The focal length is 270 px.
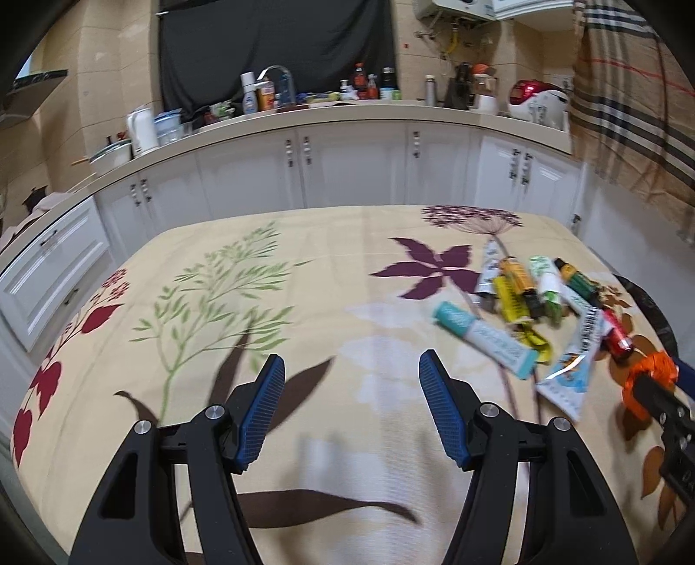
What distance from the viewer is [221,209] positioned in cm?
103.5

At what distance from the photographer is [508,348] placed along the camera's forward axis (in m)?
0.17

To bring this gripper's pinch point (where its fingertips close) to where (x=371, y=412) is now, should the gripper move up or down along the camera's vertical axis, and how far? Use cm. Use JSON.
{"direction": "down", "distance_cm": 4.0}

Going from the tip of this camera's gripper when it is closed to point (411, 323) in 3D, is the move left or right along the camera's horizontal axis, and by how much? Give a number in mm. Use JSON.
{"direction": "right", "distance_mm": 48}

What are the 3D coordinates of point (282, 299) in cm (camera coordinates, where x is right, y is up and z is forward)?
(-6.3, -0.7, 24.0)

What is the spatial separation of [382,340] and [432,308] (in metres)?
0.06

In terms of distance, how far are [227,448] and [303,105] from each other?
1.17 metres

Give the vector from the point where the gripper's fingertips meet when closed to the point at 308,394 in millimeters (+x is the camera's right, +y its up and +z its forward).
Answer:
(-28, -33, 33)

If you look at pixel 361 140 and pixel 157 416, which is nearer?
pixel 157 416

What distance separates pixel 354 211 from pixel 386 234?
0.292 ft

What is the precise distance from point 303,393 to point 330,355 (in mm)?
36

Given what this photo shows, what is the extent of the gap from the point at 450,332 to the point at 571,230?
2.287ft

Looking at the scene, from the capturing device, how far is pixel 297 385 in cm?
17.0

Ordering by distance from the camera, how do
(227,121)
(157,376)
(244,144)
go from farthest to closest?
(227,121) > (244,144) > (157,376)

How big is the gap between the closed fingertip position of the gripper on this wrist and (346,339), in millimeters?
70

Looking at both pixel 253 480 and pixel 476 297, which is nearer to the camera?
pixel 253 480

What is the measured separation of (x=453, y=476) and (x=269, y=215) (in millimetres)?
422

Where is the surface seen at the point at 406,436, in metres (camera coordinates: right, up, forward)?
(0.032, -0.085, 0.138)

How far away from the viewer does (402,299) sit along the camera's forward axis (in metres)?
0.23

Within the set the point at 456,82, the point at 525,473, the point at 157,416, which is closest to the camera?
the point at 525,473

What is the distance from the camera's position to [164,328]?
213 millimetres

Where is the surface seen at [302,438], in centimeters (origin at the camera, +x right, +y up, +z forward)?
(-2.9, -8.7, 13.9)

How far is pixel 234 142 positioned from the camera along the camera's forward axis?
0.87 meters

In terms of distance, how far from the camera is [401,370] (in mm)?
176

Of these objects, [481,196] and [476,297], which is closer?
[476,297]

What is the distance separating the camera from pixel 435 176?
3.479 ft

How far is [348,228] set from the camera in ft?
1.14
